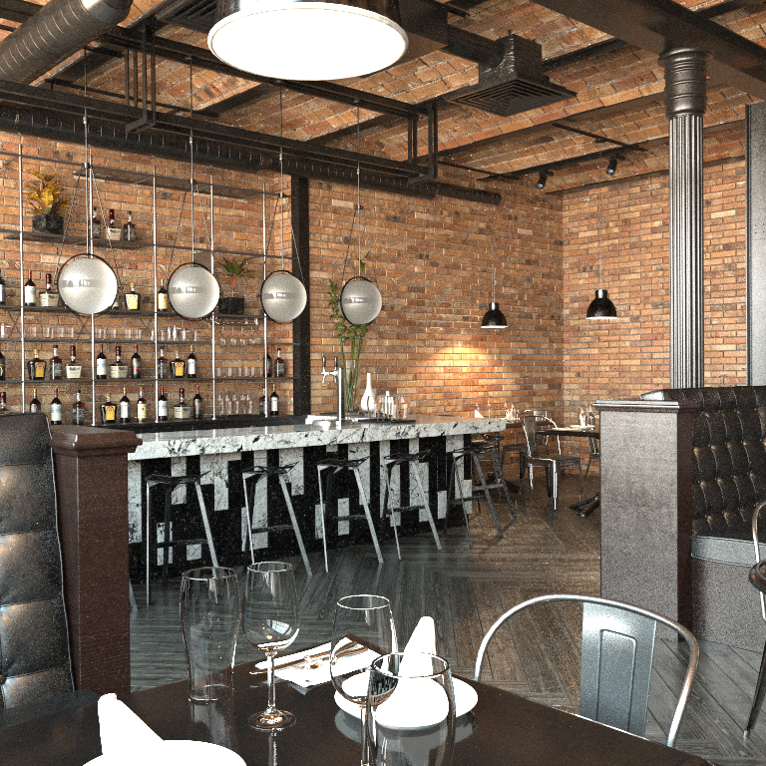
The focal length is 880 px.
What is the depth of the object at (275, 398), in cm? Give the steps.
Endpoints: (274, 383), (274, 416)
Physical size ~ 31.4 cm
Size in the image = 416 - 383 = 33 px
Depth = focal length * physical size / size in the image = 880 * 31.4 / 33 = 837.3 cm
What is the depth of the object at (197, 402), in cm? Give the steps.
Endpoints: (198, 386), (198, 419)
Physical size ~ 30.2 cm
Size in the image = 419 - 386 = 33 px
Depth = focal length * physical size / size in the image = 880 * 30.2 / 33 = 805.3 cm
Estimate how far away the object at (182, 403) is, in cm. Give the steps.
Endpoints: (182, 387), (182, 420)
Physical size ~ 29.5 cm
Size in the image = 420 - 387 = 33 px
Depth = focal length * physical size / size in the image = 880 * 29.5 / 33 = 786.7 cm
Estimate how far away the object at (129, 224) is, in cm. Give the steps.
Endpoints: (130, 210), (130, 242)
Physical size ~ 27.2 cm
Size in the image = 242 - 210 = 32 px
Depth = focal length * physical size / size in the image = 880 * 27.2 / 32 = 748.0 cm
